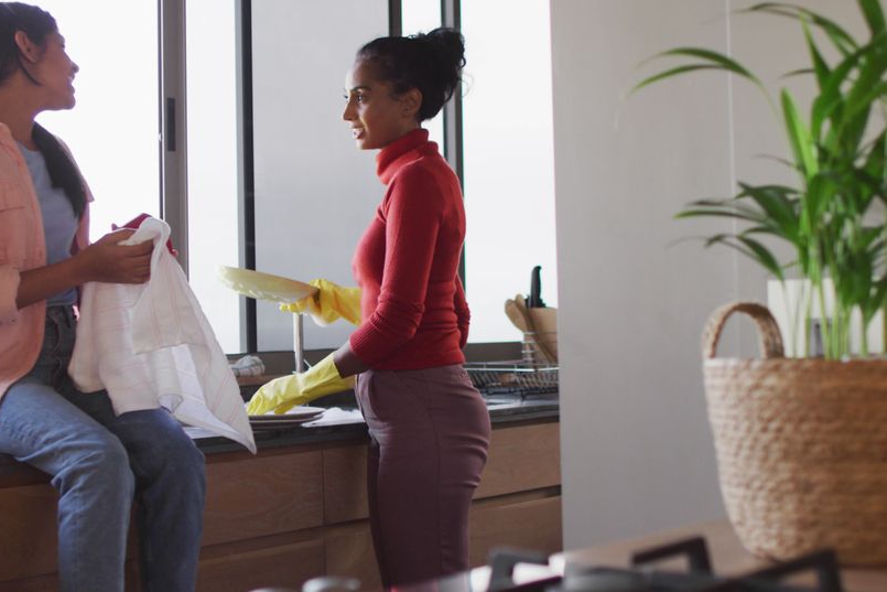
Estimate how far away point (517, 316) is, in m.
2.99
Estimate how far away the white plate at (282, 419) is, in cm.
223.5
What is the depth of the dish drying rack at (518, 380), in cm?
303.7
